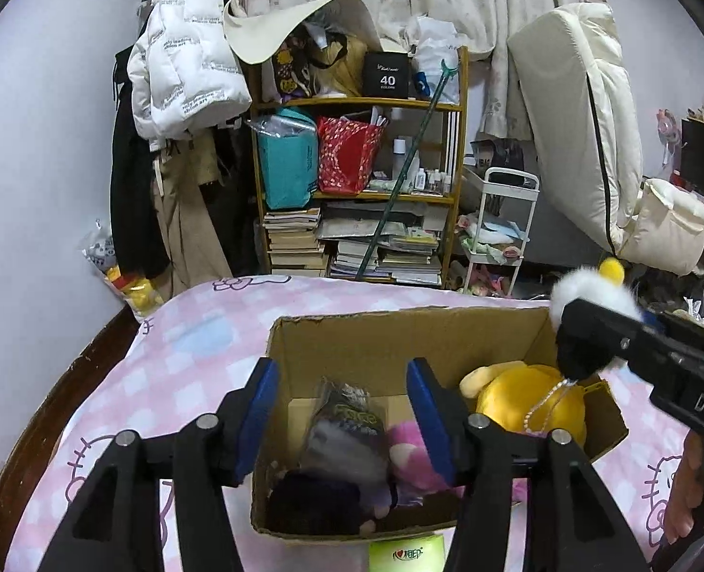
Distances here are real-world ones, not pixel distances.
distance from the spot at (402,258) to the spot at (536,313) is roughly 34.7 in
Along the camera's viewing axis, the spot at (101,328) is 32.8 in out.
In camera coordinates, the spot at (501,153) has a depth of 28.6 in.
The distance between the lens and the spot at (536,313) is 8.9 in.
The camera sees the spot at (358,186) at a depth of 37.0 in.
